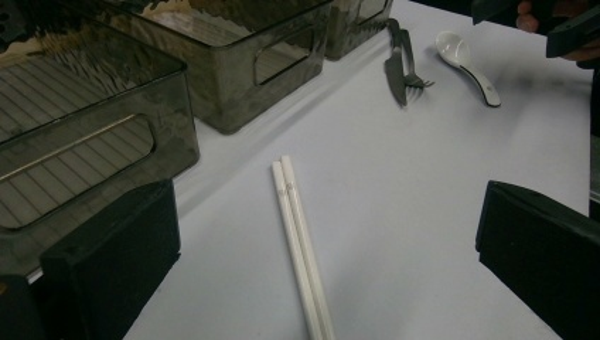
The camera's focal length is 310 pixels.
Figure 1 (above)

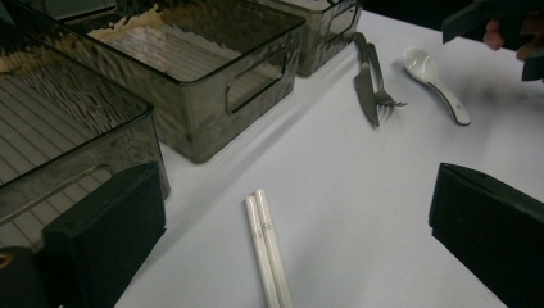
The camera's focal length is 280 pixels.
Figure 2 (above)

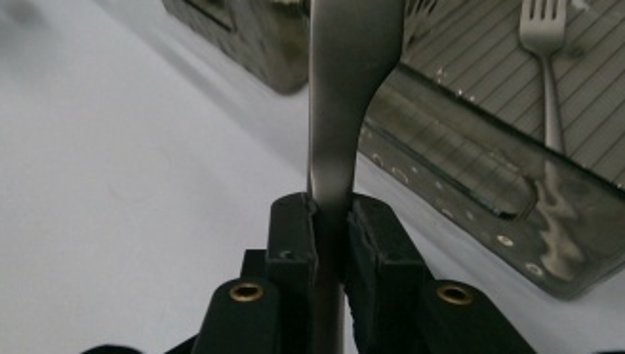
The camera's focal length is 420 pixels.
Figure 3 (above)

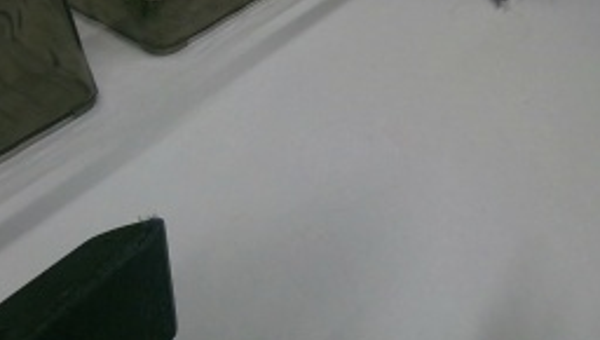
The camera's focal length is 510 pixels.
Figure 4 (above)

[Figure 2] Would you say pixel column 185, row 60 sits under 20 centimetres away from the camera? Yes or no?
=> No
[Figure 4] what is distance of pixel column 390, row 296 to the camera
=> 15 centimetres
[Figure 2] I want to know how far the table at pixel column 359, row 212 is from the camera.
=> 21 centimetres
